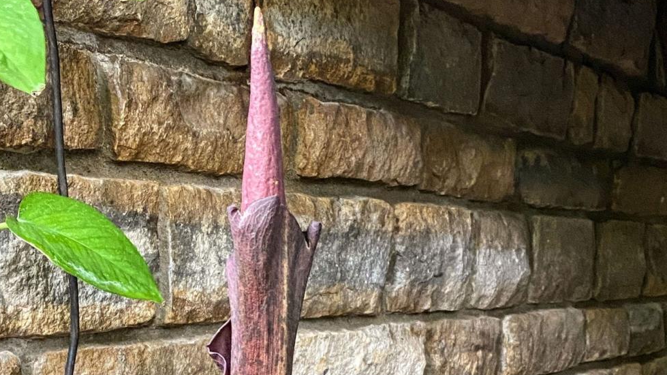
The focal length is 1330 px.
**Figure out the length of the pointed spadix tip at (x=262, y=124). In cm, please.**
It comes to about 13.8 cm.

